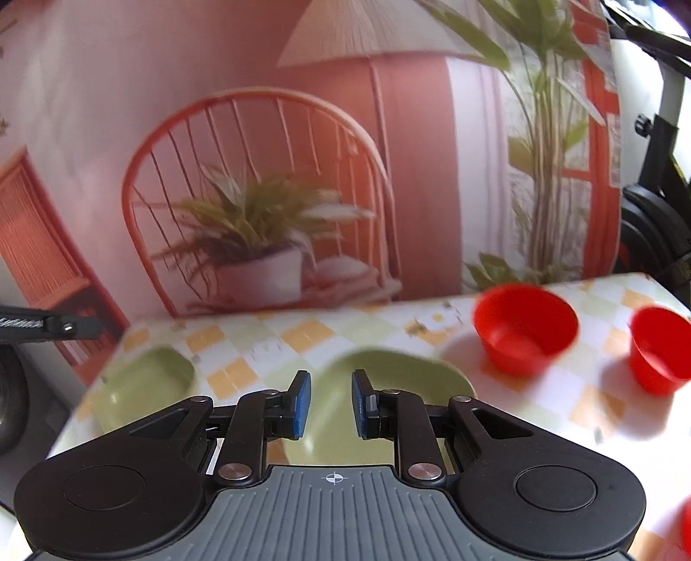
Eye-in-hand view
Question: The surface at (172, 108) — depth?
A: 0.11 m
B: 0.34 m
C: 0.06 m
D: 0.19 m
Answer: B

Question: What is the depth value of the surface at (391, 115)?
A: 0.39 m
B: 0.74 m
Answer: A

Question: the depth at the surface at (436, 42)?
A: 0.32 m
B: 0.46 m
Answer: A

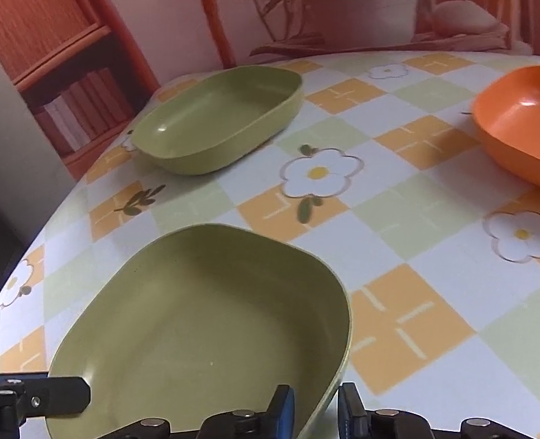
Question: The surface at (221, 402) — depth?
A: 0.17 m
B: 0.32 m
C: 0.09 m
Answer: A

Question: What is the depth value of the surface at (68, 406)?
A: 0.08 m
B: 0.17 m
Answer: B

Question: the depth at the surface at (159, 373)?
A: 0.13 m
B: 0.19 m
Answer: B

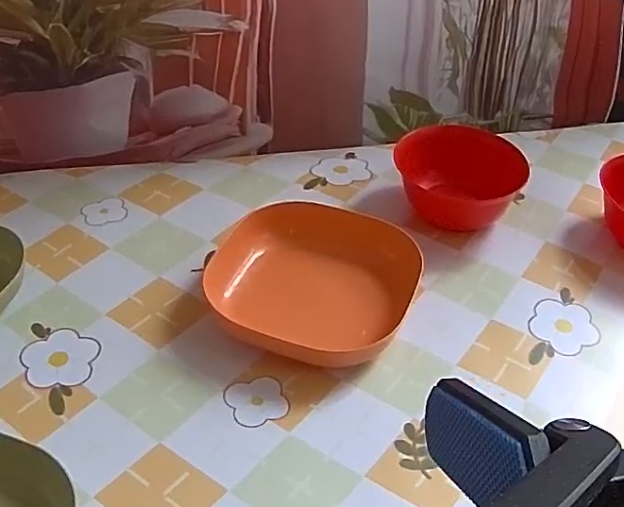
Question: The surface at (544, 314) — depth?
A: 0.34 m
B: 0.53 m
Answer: B

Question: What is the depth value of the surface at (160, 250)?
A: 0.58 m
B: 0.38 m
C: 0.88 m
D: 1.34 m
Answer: A

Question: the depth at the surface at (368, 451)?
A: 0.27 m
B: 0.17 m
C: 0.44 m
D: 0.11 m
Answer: C

